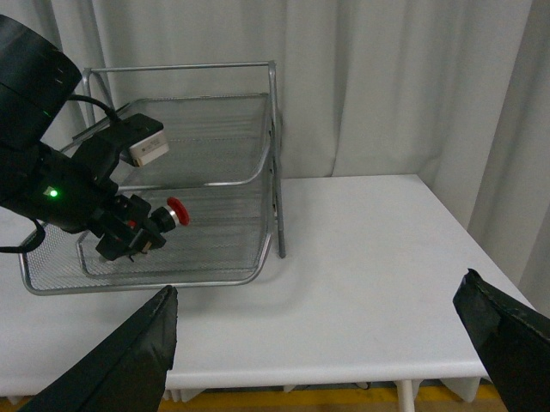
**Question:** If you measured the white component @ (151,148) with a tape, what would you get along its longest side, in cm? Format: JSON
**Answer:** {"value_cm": 3.5}

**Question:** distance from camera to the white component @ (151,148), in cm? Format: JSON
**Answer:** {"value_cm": 30.2}

